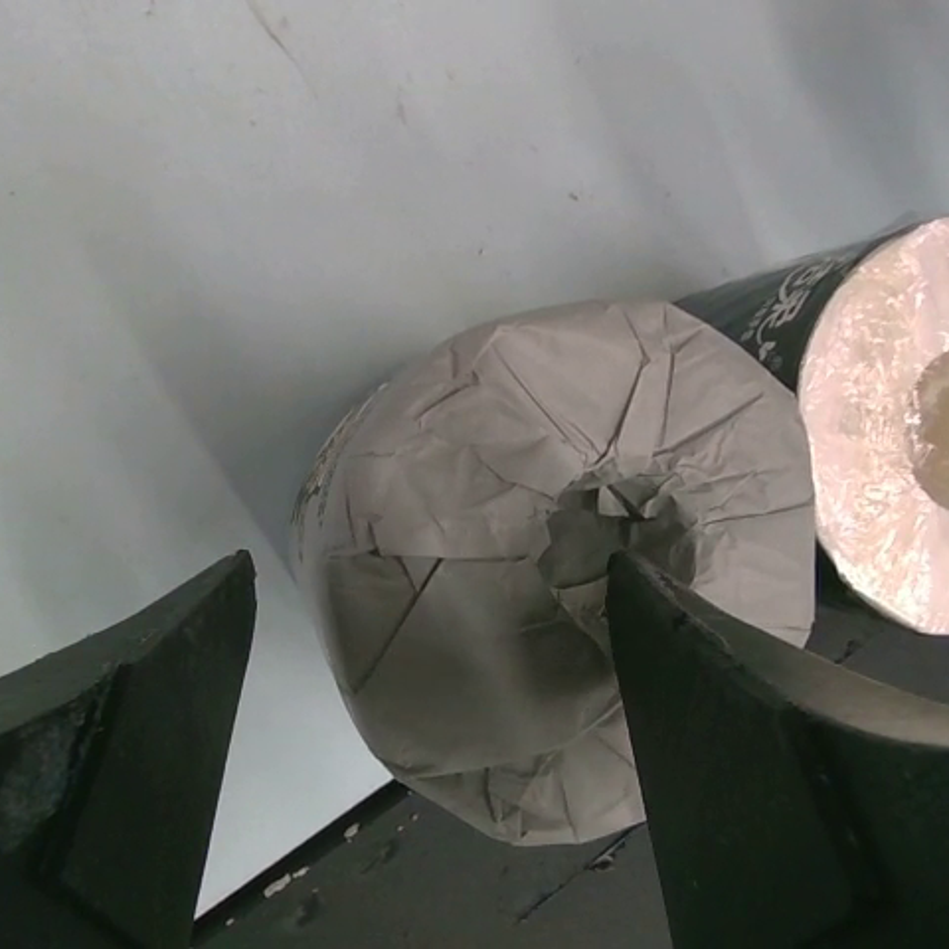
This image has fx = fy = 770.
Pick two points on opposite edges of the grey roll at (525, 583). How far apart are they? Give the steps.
Actual size ≈ 10.3 cm
Edges: (373, 751), (740, 348)
Size in the image = sqrt((740 - 373)^2 + (751 - 348)^2) = 545 px
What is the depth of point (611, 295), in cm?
26.9
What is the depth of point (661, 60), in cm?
27.1
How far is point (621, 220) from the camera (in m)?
0.27
